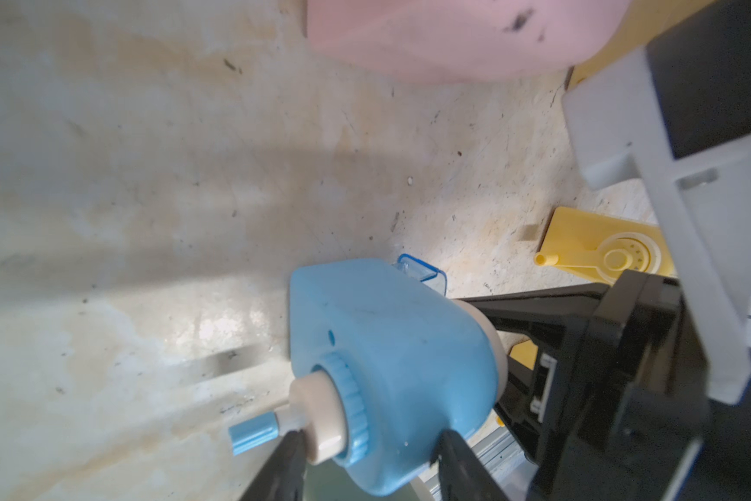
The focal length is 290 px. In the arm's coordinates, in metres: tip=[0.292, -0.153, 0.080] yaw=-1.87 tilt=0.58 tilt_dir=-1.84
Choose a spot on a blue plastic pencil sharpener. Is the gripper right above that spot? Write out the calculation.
Blue plastic pencil sharpener: pixel (386, 360)
Where the gripper would land: (359, 433)
Offset right in the image ≈ 0.011 m
Offset up in the image ≈ 0.023 m
Image right, in the arm's axes = (cos(yaw), sin(yaw)) = (cos(-1.87), sin(-1.87)) = (-0.295, -0.956)
Image up, in the arm's axes = (-sin(yaw), cos(yaw)) = (0.956, -0.295)
Move = offset right · image right + offset up · image up = 0.011 · (-0.295, -0.956) + 0.023 · (0.956, -0.295) = (0.019, -0.017) m
New position = tip + move = (0.292, -0.153) + (0.019, -0.017) = (0.311, -0.170) m
Length of the move = √(0.019² + (-0.017)²) = 0.025 m
Lined up (within 0.02 m)? 0.025 ≥ 0.02, so no
